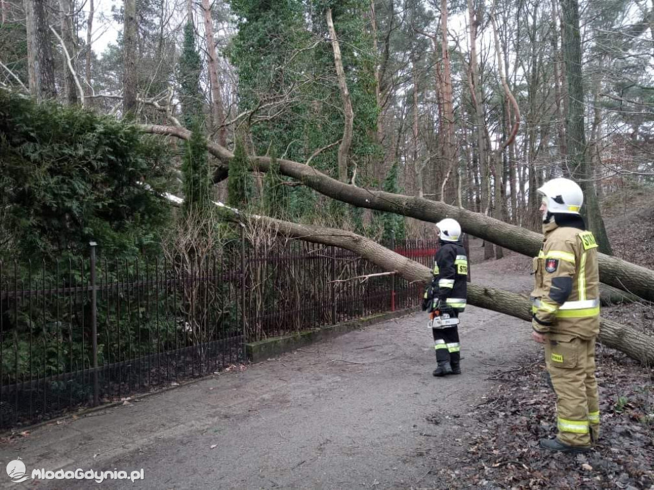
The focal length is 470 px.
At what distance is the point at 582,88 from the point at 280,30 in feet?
31.9

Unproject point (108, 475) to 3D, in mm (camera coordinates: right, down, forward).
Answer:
(-1807, 1907, 3896)

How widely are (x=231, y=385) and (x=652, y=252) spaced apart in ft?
50.6

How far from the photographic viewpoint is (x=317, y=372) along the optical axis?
6812mm

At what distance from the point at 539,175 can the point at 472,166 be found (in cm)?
535

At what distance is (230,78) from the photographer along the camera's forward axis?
64.8 ft

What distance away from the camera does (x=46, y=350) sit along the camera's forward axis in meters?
5.07

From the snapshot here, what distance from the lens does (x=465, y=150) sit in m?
33.3

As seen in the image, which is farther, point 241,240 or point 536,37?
point 536,37

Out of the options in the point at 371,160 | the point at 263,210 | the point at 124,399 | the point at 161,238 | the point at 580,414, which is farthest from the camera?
the point at 371,160

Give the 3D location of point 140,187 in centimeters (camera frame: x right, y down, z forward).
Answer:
(-266, -82, 673)

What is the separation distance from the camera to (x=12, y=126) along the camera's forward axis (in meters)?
5.44

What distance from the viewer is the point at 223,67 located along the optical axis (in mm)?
21922

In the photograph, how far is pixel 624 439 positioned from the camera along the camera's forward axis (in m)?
3.89

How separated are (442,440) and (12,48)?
57.9 ft

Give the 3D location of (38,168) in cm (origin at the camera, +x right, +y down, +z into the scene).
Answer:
(-331, -88, 542)

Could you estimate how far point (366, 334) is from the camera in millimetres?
9422

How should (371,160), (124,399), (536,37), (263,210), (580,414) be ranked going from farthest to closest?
(536,37), (371,160), (263,210), (124,399), (580,414)

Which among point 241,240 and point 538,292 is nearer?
point 538,292

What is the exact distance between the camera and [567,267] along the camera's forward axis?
3.80 meters

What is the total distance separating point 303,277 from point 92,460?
4928 millimetres

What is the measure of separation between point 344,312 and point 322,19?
40.5ft

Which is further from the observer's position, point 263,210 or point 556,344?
point 263,210
